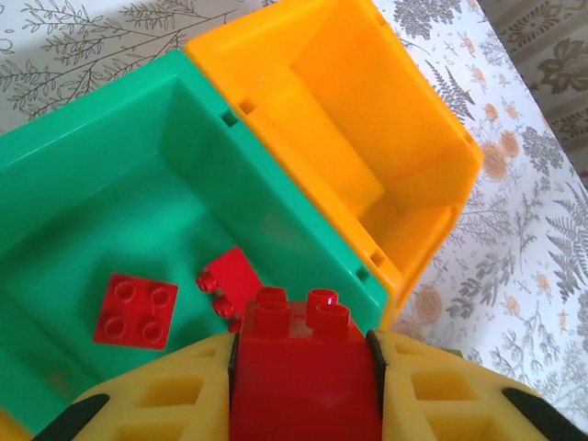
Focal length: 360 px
- Should the operator aim the camera further left or right to push the red lego seen at column 138, row 307 out of the frame sooner?
- Right
- Which half of the photo would you search to find the red lego seen at column 138, row 307, left or right?
- Left
